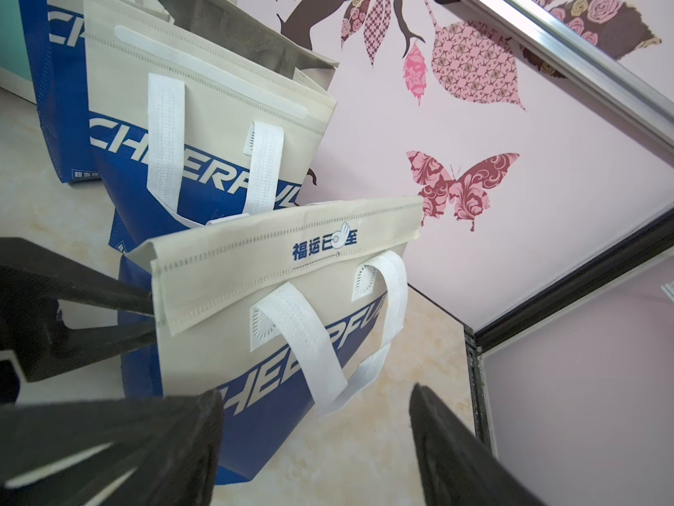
Point (27, 360) is how far from the camera?
Approximately 12.6 cm
what is distance of point (223, 285) to the camera
Approximately 12.5 cm
How far is point (14, 109) from point (598, 370)?
Approximately 94.5 cm
How far into the scene is point (611, 431), counting from the camera?
Approximately 40.9 cm
So is point (456, 274) further from the camera than 30 cm, would you say? True or false?
True
For this image, determine the depth of point (600, 406).
Approximately 43.5 cm
